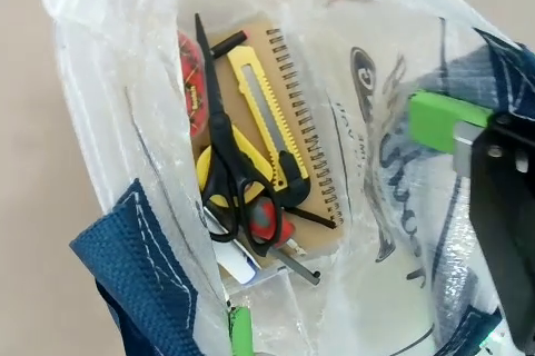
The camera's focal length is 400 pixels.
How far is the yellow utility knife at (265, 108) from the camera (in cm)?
34.5
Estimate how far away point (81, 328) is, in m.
0.368
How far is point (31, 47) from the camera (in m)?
0.304
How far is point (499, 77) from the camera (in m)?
0.096
